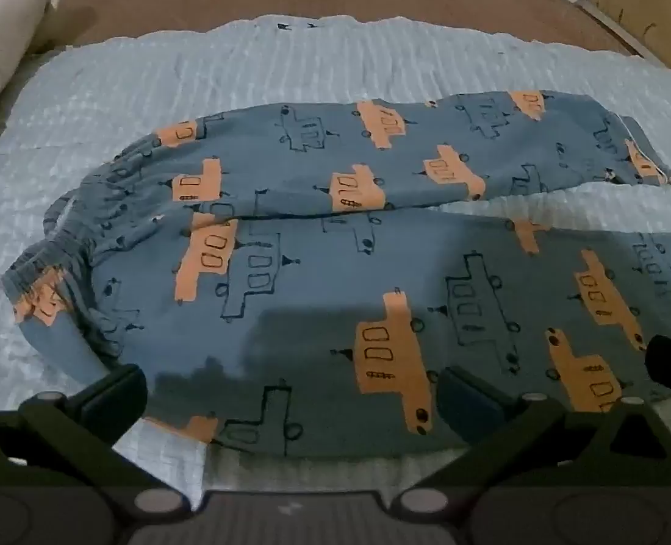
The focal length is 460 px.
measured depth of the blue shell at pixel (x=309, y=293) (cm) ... no blue shell in this image
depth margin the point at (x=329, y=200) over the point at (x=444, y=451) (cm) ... 11.7
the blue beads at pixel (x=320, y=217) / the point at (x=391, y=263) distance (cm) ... no blue beads in view
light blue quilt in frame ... true
